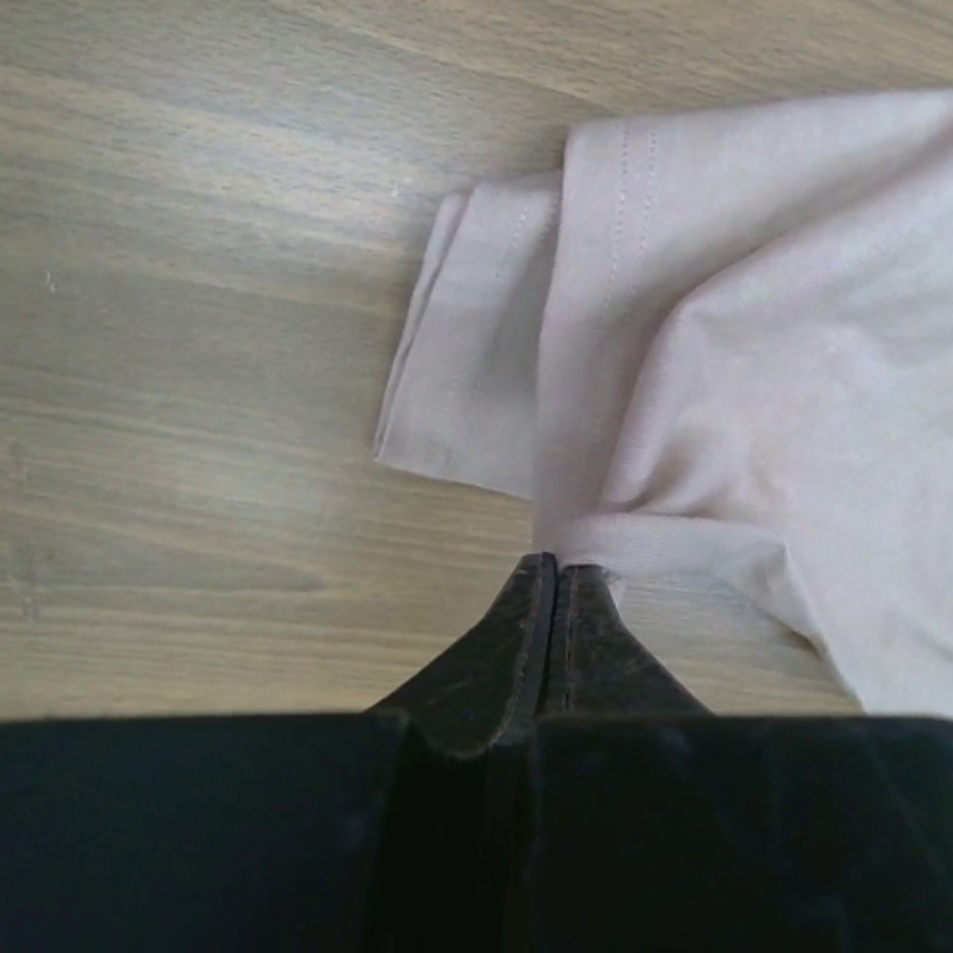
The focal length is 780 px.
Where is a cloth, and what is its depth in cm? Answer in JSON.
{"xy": [868, 358], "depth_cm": 22.7}
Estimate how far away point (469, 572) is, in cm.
23.6
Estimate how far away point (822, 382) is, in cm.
22.7
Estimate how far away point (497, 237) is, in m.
0.206
